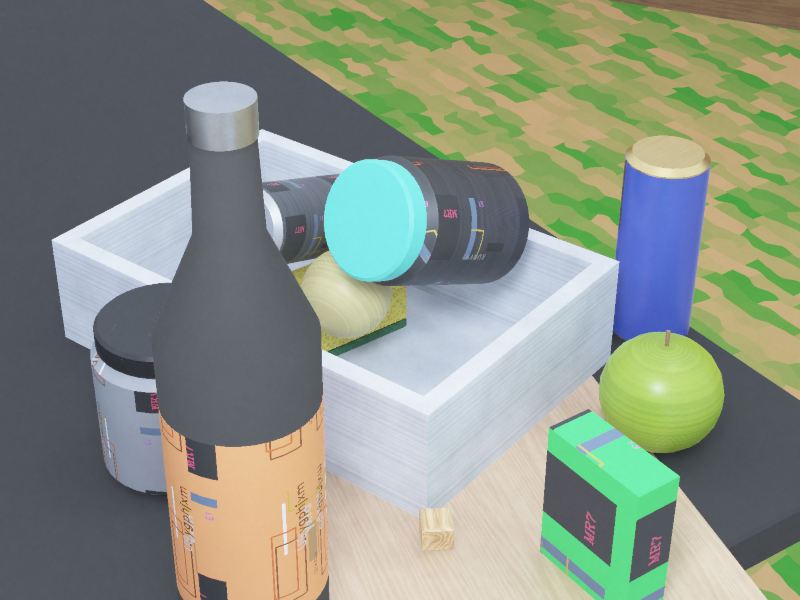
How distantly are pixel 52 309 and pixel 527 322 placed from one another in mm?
346

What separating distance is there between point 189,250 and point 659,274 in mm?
401

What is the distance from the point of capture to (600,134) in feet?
10.765

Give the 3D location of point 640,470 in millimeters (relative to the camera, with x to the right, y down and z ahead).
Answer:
(120, 85, 742)

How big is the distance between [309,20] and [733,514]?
3.114 metres

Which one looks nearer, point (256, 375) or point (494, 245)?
point (256, 375)

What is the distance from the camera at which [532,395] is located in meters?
0.898

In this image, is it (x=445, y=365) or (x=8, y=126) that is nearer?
(x=445, y=365)

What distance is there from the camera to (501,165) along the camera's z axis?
315.8cm

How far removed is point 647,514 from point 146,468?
0.935 ft

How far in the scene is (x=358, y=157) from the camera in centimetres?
121.2

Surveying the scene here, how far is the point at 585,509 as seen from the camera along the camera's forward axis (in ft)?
2.522

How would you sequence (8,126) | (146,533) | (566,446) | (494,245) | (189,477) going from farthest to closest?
(8,126)
(494,245)
(146,533)
(566,446)
(189,477)

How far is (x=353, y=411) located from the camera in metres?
0.839

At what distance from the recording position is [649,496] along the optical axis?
732 millimetres

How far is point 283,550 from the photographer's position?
0.698 meters

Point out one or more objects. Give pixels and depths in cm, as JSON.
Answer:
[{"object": "bottle", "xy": [239, 381], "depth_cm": 63.9}, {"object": "can", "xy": [659, 235], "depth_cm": 93.4}]

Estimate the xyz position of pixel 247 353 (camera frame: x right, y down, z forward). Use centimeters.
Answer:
(-6.5, 2.3, 63.7)
